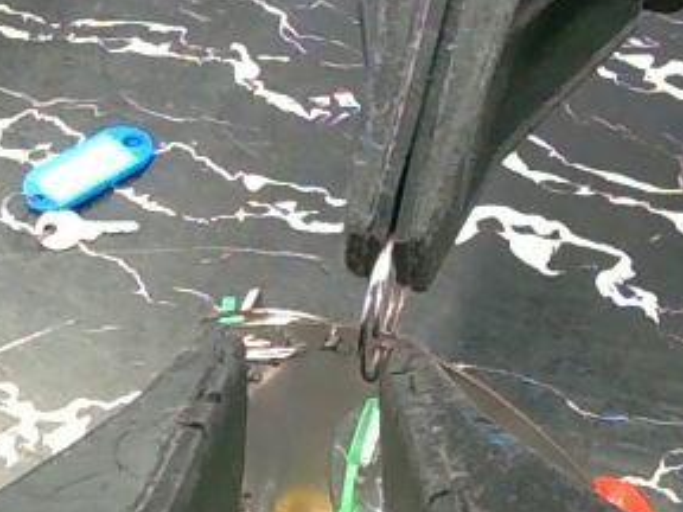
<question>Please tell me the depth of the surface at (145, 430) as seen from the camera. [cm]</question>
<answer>10.2</answer>
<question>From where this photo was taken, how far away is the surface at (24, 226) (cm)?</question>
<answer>33.5</answer>
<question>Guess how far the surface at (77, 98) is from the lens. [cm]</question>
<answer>37.3</answer>
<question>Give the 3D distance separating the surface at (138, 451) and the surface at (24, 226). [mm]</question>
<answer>256</answer>
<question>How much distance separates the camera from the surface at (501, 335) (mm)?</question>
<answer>323</answer>
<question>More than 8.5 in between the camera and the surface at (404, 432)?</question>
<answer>No</answer>
